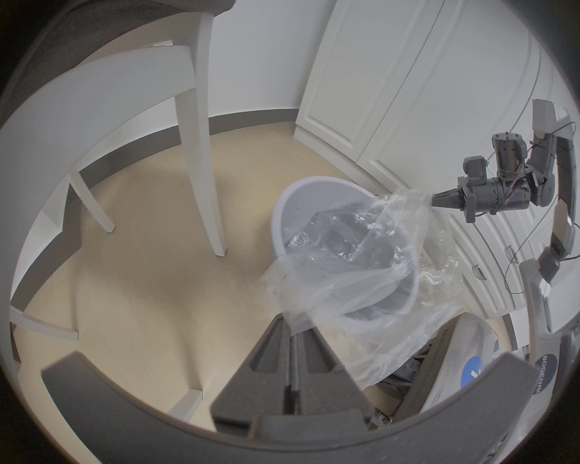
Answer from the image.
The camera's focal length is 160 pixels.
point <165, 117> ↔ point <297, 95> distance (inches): 31.0
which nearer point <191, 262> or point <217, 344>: point <217, 344>
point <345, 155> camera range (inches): 27.5
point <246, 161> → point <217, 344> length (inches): 23.7
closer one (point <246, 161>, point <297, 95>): point <246, 161>
